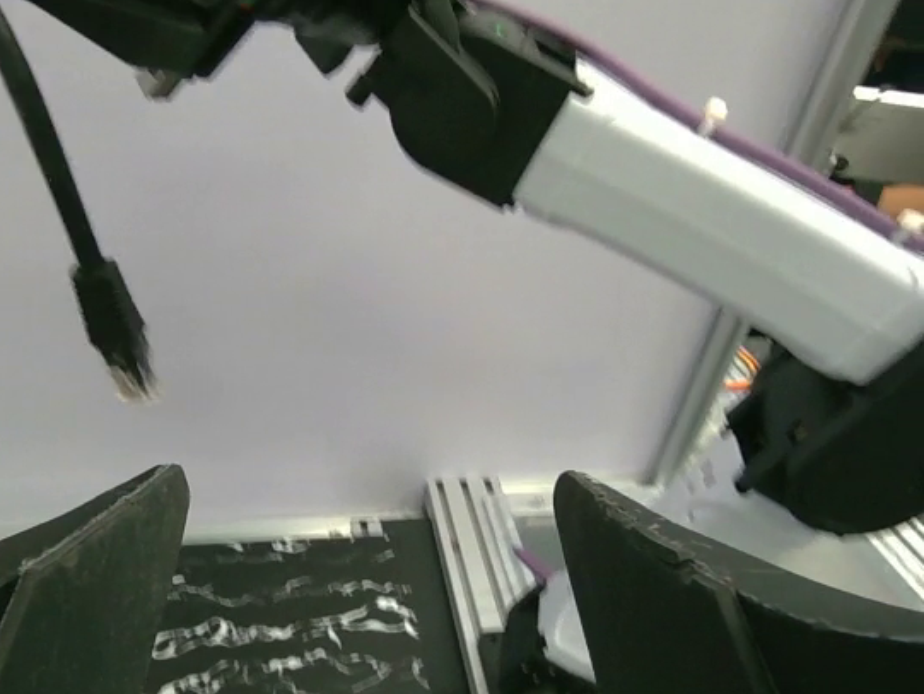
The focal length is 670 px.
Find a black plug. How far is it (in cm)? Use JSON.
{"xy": [110, 313], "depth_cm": 16.6}
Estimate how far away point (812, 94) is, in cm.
58.2
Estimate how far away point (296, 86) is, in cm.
53.4
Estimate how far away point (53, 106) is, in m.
0.521
